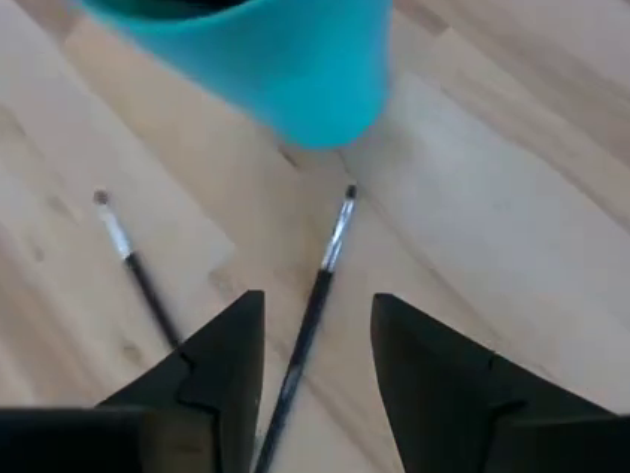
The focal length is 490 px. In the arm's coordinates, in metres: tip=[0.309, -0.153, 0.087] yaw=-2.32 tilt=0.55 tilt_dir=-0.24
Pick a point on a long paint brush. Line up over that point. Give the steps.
Long paint brush: pixel (309, 321)
Spot straight below the gripper: (366, 300)
Gap right in the image ≈ -0.024 m
Gap up in the image ≈ -0.010 m
Image right, in the arm's axes = (cos(yaw), sin(yaw)) = (cos(-2.32), sin(-2.32)) = (-0.681, -0.732)
Image up, in the arm's axes = (-sin(yaw), cos(yaw)) = (0.732, -0.681)
Move = gap right × image right + gap up × image up = -0.024 × (-0.681, -0.732) + (-0.010) × (0.732, -0.681) = (0.009, 0.024) m
New position = tip + move = (0.309, -0.153) + (0.009, 0.024) = (0.318, -0.129) m
Distance to move = √(0.009² + 0.024²) = 0.026 m
Lined up to begin with (within 0.02 m)? 0.026 ≥ 0.02, so no
